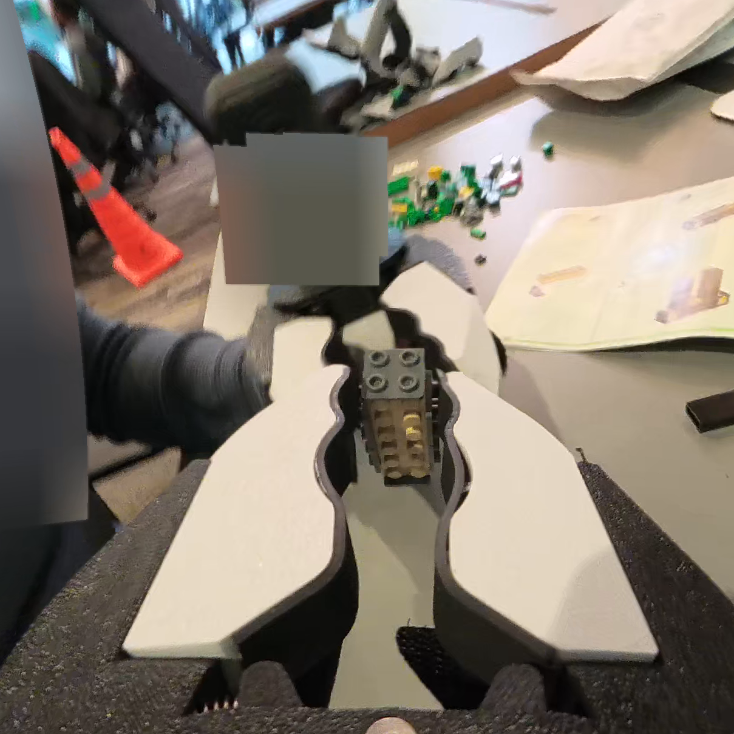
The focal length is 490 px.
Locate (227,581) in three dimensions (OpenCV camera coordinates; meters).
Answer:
(-0.020, 0.032, 0.069)

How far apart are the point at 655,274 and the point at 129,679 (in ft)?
1.179

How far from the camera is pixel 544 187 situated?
1.567 feet

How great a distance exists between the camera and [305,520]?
0.260ft

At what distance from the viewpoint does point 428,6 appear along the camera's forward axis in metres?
1.233

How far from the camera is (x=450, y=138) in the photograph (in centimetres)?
66.1

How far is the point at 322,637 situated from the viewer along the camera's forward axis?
69mm

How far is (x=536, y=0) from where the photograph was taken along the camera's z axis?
883 millimetres

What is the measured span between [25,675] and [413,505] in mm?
232

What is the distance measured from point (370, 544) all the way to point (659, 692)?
22.6cm

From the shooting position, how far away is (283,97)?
0.207 m

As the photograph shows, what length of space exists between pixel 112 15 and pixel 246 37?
10.363ft

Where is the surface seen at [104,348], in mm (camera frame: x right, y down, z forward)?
(-201, -11, 396)

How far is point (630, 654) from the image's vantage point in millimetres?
57

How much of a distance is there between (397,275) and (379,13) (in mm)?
696

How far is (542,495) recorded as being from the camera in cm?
8.3

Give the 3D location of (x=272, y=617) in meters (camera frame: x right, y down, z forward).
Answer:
(-0.012, 0.034, 0.064)
